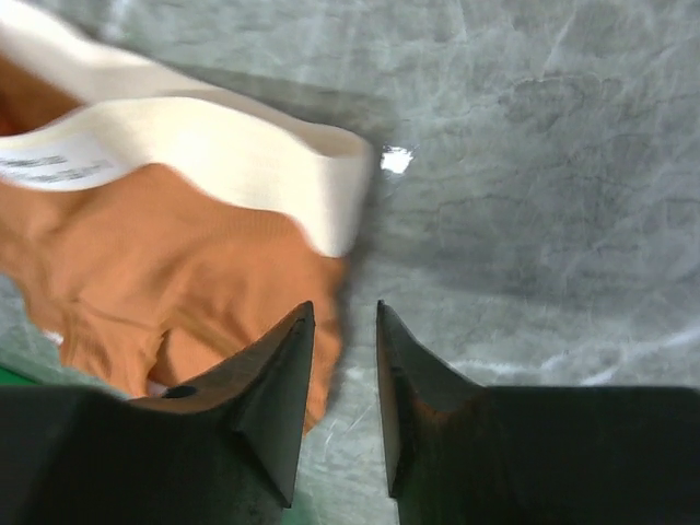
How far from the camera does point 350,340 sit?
19.4 cm

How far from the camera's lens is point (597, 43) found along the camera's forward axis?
0.337 feet

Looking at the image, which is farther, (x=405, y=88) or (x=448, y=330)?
(x=448, y=330)

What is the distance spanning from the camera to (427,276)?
159mm

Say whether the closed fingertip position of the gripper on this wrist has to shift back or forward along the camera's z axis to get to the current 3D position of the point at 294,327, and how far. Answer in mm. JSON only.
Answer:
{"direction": "back", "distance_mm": 32}

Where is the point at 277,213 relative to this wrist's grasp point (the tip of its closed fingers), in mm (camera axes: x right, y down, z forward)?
(-24, -36, 9)

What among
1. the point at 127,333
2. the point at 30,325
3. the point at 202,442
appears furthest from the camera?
the point at 30,325

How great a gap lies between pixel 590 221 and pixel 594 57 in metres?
0.045

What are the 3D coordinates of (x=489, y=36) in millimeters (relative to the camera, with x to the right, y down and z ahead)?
(34, -58, 111)

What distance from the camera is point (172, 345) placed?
0.235 metres

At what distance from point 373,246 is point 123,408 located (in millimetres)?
127

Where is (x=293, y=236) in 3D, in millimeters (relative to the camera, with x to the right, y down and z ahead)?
(-24, -9, 161)

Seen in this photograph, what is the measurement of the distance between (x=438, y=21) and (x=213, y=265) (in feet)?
0.425

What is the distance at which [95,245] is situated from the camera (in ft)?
0.688

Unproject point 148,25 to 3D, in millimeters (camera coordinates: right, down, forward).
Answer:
(-73, -81, 148)

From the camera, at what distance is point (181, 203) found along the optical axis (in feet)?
0.569

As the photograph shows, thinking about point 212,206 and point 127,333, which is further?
point 127,333

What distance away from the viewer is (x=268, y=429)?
0.267 ft

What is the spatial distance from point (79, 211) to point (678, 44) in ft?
0.760

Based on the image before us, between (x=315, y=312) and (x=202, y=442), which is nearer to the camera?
(x=202, y=442)

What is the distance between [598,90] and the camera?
108 millimetres

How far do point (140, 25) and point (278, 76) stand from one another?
2.19 inches

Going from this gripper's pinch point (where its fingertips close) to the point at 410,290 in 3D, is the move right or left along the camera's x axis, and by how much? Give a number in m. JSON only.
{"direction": "right", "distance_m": 0.025}

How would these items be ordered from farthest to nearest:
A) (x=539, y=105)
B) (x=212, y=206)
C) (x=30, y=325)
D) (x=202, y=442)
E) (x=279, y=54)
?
1. (x=30, y=325)
2. (x=212, y=206)
3. (x=279, y=54)
4. (x=539, y=105)
5. (x=202, y=442)

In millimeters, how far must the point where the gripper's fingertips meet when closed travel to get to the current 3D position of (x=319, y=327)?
35

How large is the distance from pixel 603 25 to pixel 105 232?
0.209m

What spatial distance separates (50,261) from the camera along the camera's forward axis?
0.761ft
